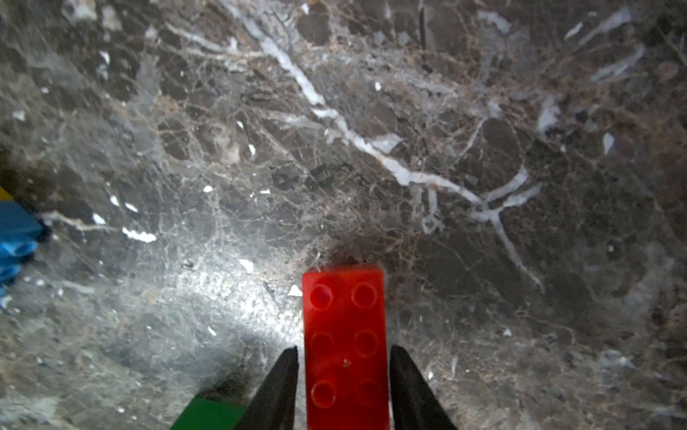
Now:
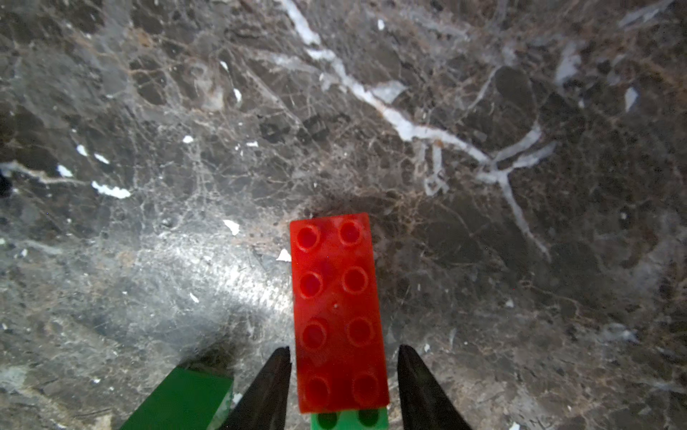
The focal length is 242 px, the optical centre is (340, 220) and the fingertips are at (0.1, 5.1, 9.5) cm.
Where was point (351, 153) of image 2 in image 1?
[354, 198]
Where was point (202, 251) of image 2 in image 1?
[219, 288]
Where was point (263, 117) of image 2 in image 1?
[275, 168]
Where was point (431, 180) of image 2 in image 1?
[428, 219]
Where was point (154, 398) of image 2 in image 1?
[175, 427]
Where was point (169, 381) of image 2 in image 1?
[189, 411]
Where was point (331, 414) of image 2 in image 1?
out of view
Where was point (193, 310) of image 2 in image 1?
[211, 342]
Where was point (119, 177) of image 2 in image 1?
[146, 223]
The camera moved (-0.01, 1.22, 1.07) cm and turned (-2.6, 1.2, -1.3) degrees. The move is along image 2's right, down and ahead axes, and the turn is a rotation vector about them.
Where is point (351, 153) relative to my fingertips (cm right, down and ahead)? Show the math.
In image 1: (354, 198)
Lens distortion: small, but non-square pixels can throw off triangulation
Depth by eye ≈ 10.8 cm
Right of the camera ≈ 0.5 cm
Down from the camera ≈ -2.8 cm
Offset = (right, down, depth) − fingertips = (0.5, -2.8, 10.8) − (0.1, 5.1, 9.5) = (0.4, -7.9, 1.3) cm
Between the fingers? no
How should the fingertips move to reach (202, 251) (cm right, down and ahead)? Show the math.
In image 1: (219, 288)
Lens distortion: small, but non-square pixels can throw off triangulation
Depth by eye ≈ 11.6 cm
Right of the camera = (x − centre x) × depth / focal length = (202 − 340) × 11.6 / 242 = -6.6 cm
Down from the camera = (y − centre y) × depth / focal length = (251 − 220) × 11.6 / 242 = 1.5 cm
Offset = (right, down, depth) − fingertips = (-6.6, 1.5, 11.6) − (0.1, 5.1, 9.5) = (-6.7, -3.6, 2.1) cm
Between the fingers? no
